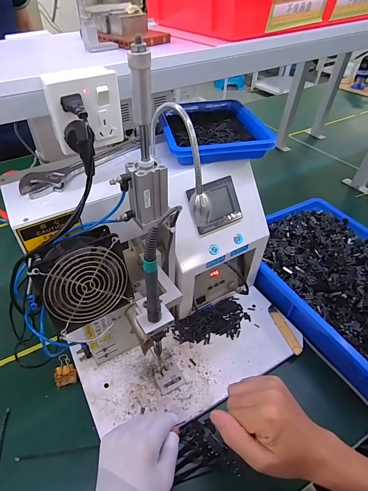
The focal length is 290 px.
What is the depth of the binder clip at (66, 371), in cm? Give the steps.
Edges: (64, 353), (64, 386)
Real size ≈ 5.9 cm
Apparent size = 386 − 353 = 33 px
Depth = focal length × real size ÷ apparent size = 290 × 5.9 ÷ 33 = 51.8 cm
